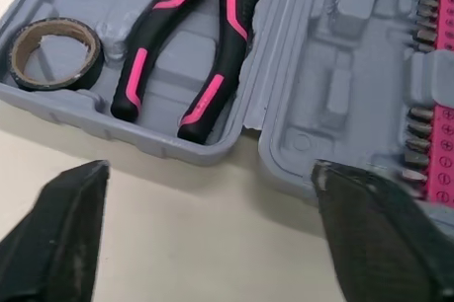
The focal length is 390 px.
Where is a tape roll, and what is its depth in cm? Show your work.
Location: (28, 39)
Opposite edges: (9, 54), (102, 54)
Span in pixels = 102 - 9 = 93 px
Real span: about 4.1 cm
Distance from the camera = focal length * real span / span in pixels = 390 * 4.1 / 93 = 17.2 cm
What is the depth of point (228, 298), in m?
0.147
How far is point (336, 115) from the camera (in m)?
0.169
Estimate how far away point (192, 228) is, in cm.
15.8
